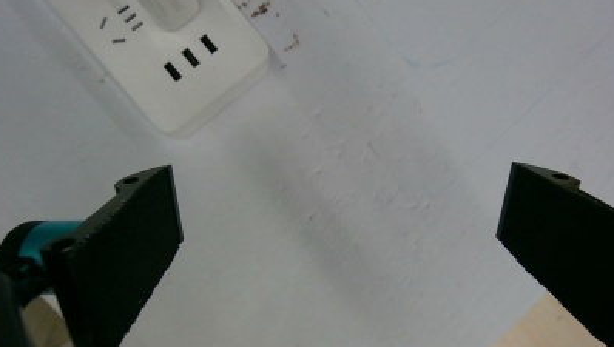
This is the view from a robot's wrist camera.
What distance separates point (522, 187) from the camera? Measure in centimeters.
Around 8.8 cm
From the camera, how far is point (259, 145)? Measure in centimeters.
Around 23.8 cm
Where along the depth axis is point (218, 111), counting from the camera? Measure in centimeters.
Around 23.1 cm
need distance point (218, 111) to point (259, 145)
Measure in centimeters.
Around 3.7 cm
What's the distance to point (286, 178) from the camera position? Measure in centimeters.
Around 23.9 cm
If I'm looking through this camera, how far away is point (110, 79)? Measure in centimeters.
Around 22.6 cm
Could you estimate how far point (387, 96) is from the camera? Measure in centimeters.
Around 25.1 cm
Let me check the distance from point (522, 187) to point (286, 178). Measure in centimeters.
Around 16.7 cm
